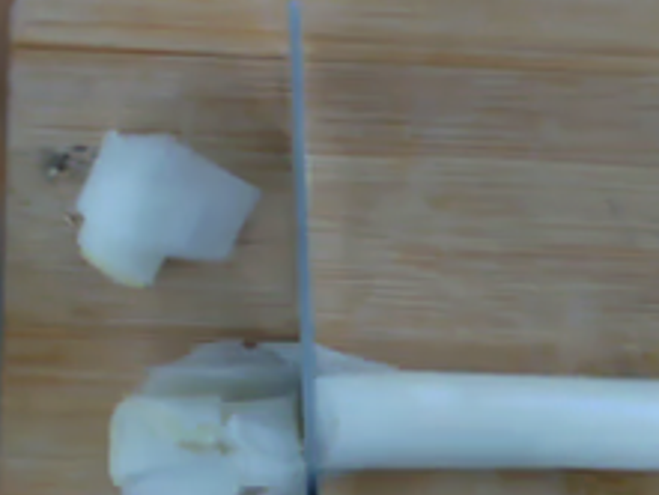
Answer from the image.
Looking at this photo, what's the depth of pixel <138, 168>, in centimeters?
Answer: 28.8
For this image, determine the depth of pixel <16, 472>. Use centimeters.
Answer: 30.2
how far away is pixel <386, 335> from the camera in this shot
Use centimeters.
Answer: 29.7
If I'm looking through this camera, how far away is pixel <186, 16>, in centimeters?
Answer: 29.3
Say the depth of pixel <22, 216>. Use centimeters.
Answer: 29.7
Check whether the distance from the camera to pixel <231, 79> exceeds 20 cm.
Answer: yes
